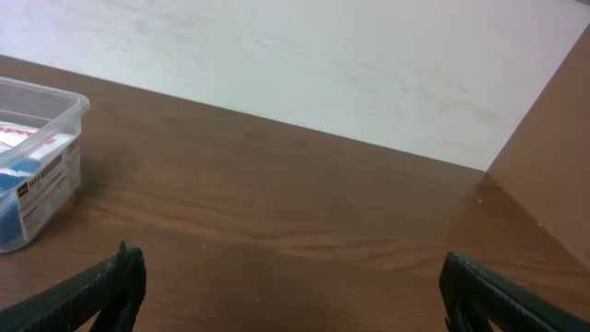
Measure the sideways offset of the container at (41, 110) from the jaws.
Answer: 25.9 cm left
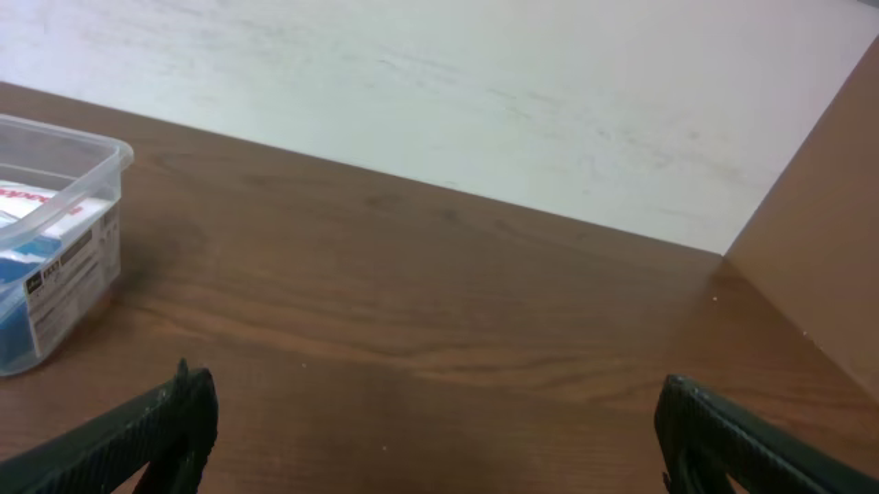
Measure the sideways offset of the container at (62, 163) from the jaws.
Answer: 25.9 cm left
